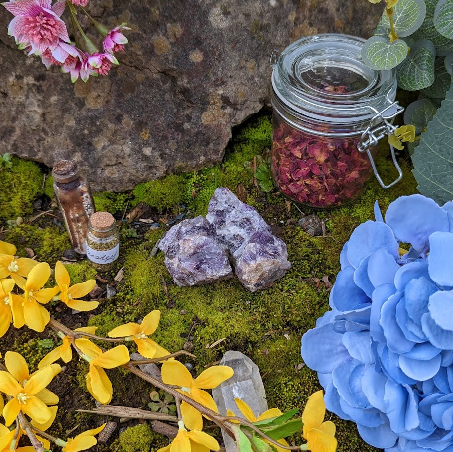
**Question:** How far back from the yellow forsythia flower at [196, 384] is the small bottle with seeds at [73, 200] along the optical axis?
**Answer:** about 3.7 inches

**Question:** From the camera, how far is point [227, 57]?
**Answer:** about 22.2 inches

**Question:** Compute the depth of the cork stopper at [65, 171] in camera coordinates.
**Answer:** about 19.7 inches

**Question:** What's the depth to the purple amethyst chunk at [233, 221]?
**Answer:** about 20.9 inches

